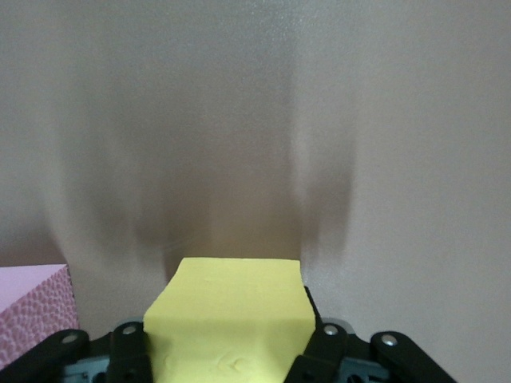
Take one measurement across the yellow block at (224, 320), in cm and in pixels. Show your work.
Actual span ≈ 6.2 cm
Edge pixels: (144, 320), (314, 320)
Span in the image = 314 - 144 = 170 px
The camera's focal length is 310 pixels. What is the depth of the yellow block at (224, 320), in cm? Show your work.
Distance from the camera = focal length × actual span / span in the image = 310 × 6.2 / 170 = 11.3 cm
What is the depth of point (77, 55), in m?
0.140
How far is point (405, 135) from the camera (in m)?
0.148
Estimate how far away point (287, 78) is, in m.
0.142
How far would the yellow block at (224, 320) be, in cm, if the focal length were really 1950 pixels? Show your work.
Distance from the camera = focal length × actual span / span in the image = 1950 × 6.2 / 170 = 71.1 cm
